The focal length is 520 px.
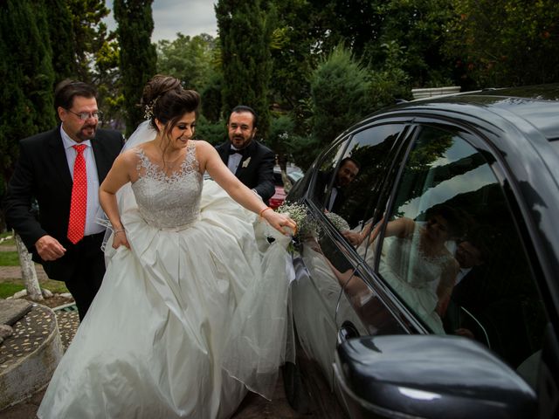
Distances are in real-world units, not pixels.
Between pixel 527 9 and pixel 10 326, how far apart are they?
811 centimetres

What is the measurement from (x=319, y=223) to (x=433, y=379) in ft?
5.57

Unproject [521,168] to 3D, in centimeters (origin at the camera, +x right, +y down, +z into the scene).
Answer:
(53, -9, 115)

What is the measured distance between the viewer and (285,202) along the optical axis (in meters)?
3.30

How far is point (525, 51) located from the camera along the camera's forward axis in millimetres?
8594

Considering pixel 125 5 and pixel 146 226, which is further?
pixel 125 5

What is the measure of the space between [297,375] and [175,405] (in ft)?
2.57

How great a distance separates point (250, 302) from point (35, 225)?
1.49 m

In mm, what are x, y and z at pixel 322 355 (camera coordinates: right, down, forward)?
(147, 499, 1784)

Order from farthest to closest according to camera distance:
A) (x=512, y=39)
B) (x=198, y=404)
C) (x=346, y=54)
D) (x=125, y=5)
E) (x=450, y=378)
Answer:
(x=125, y=5), (x=346, y=54), (x=512, y=39), (x=198, y=404), (x=450, y=378)

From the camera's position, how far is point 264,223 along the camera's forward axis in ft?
10.8

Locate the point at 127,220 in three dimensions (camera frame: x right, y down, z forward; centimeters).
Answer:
(-93, 7, 320)

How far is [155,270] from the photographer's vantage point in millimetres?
2941

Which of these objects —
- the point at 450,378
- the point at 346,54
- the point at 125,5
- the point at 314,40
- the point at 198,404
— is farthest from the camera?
the point at 314,40

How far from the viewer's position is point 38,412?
8.87ft

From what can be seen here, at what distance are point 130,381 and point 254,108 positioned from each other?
12.2m

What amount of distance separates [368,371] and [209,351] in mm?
2102

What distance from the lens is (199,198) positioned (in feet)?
10.7

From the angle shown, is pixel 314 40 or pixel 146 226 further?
pixel 314 40

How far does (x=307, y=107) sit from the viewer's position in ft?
52.4

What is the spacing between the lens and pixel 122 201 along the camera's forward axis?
333cm

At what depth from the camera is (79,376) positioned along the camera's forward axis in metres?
2.63
